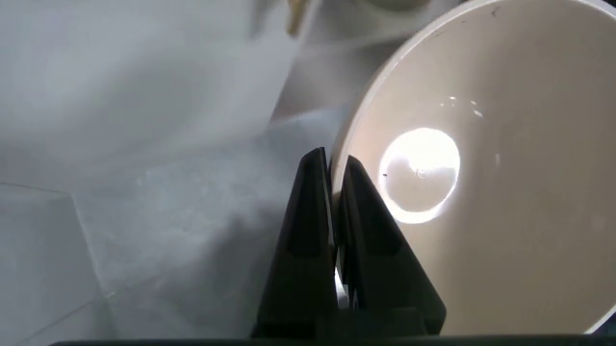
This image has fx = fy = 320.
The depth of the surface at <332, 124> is 87.8 cm.
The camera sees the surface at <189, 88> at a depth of 39.4 cm.
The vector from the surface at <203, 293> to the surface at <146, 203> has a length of 25.0 cm.
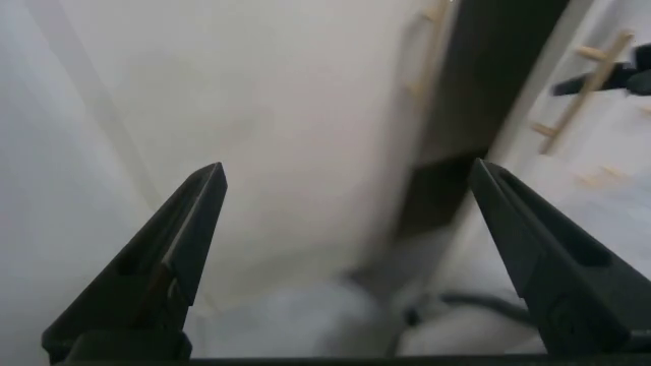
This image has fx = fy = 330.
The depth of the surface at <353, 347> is 79.2 cm.
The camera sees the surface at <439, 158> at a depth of 61.6 cm.
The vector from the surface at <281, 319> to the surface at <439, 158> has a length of 53.5 cm.
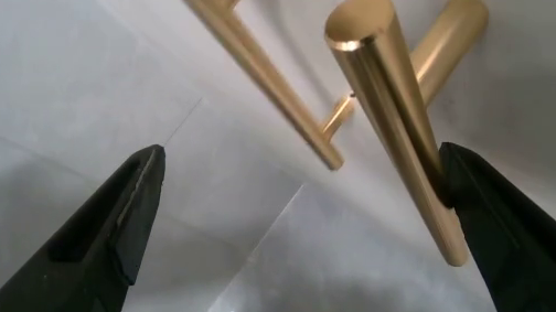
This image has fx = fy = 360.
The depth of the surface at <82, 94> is 54.3 cm.
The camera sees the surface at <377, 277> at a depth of 72.5 cm.
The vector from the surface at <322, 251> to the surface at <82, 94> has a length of 56.6 cm.
